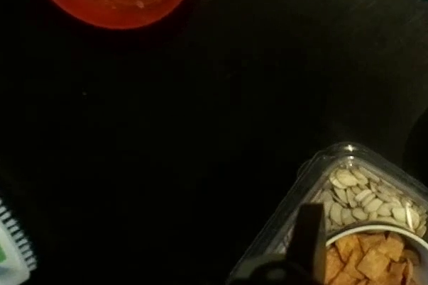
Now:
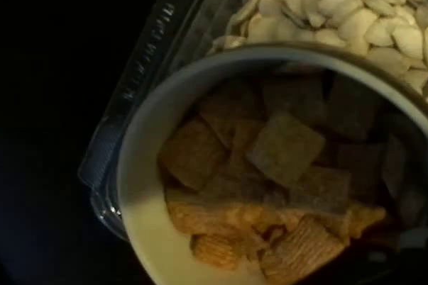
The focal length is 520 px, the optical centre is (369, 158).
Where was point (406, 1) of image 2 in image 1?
[395, 194]
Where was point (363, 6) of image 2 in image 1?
[375, 196]
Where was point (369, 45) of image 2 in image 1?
[378, 215]
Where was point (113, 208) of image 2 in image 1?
out of view
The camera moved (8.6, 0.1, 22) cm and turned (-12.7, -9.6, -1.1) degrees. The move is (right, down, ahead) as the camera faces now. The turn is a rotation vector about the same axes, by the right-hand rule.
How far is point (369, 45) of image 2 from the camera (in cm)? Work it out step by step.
In image 1: (378, 215)
Lens distortion: small
Without the rotation = (378, 215) rotated by (12.7, 9.6, 1.1) degrees = (467, 100)
Shift in x = 467 - 369 = 98 px
Pixels from centre = 467 - 369 = 98 px
Depth = (focal length × move right - pixels from centre × move ahead) / shift = (520 × 8.6 - 98 × 22) / 98 = (4472 - 2156) / 98 = 2316 / 98 = 23.6 cm
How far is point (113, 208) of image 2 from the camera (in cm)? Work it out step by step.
In image 1: out of view, so can't triangulate
Depth by eye ≈ 23.9 cm
